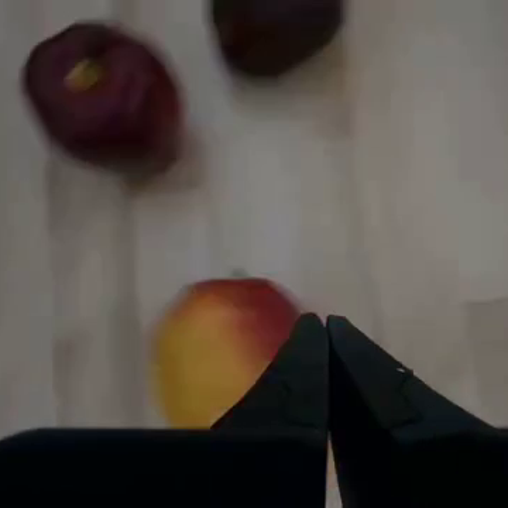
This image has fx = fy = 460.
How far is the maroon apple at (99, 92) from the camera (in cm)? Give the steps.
Physical size ≈ 6.6 cm
Edge pixels: (25, 91), (177, 95)
Apparent size = √((177 − 25)² + (95 − 91)²) = 152 px
Distance = focal length × physical size ÷ apparent size = 460 × 6.6 ÷ 152 = 20.0 cm
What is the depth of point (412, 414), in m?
0.062
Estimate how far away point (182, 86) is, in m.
0.280
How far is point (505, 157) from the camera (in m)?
0.265
